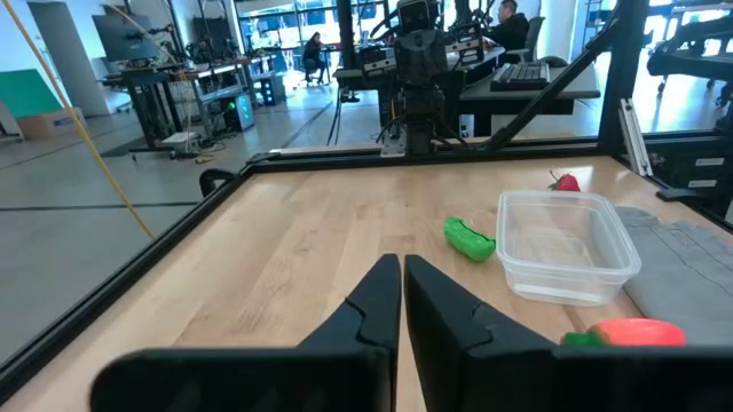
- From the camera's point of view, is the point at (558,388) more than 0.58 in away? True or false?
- true
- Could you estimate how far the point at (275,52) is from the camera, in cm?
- roughly 469.5 cm
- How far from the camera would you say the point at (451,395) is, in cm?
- roughly 6.6 cm
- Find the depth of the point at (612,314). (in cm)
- roughly 33.9 cm
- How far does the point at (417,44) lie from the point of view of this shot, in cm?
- roughly 53.8 cm
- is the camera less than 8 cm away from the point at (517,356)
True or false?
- true
